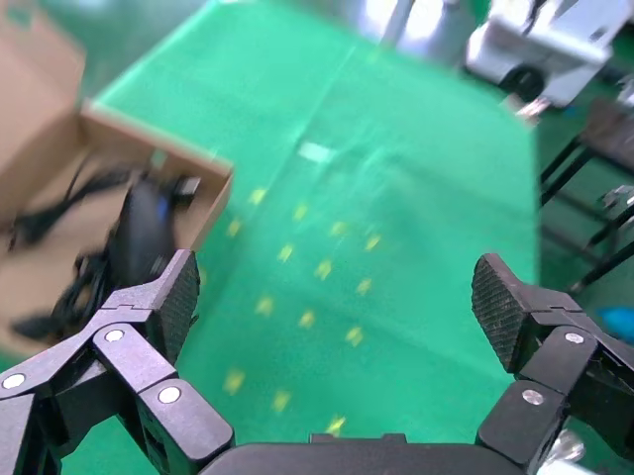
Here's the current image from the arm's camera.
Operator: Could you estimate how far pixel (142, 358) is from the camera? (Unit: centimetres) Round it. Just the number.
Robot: 9
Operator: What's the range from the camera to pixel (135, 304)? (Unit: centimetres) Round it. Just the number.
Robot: 12
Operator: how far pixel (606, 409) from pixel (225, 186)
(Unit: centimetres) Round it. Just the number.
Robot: 38
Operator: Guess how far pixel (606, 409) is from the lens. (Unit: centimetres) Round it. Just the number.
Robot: 10
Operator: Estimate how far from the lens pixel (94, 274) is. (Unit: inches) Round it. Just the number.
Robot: 14
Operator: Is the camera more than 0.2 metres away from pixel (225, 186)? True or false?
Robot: true
